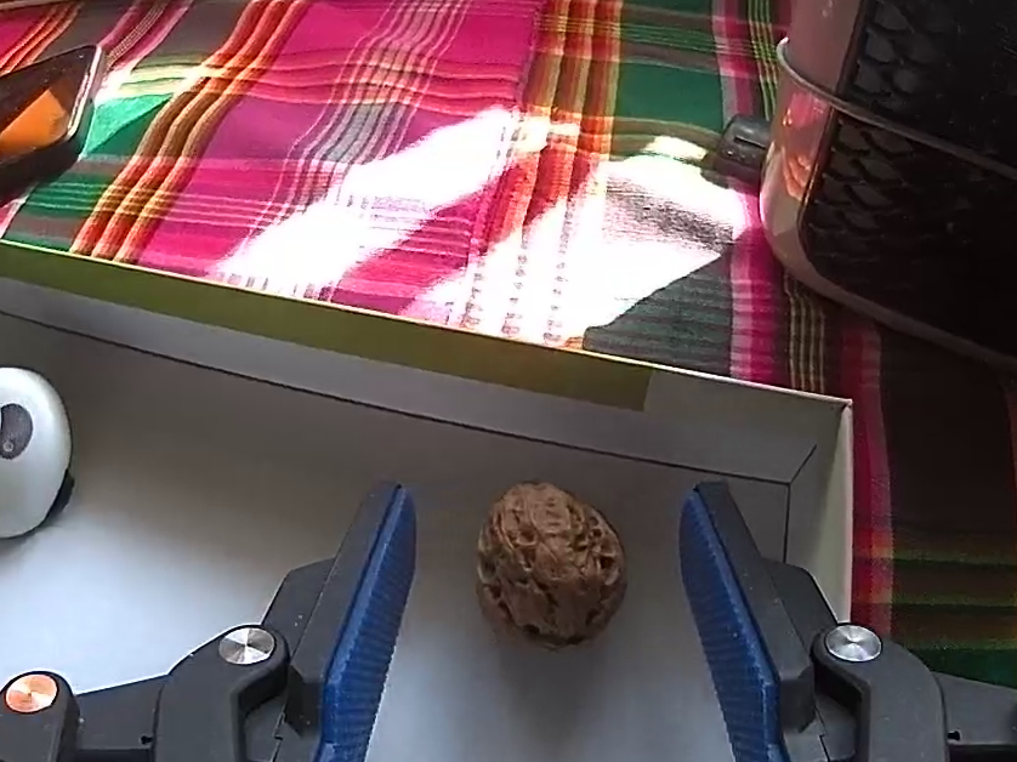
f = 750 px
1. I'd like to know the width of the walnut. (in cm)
2.6
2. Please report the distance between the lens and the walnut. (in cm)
11.7
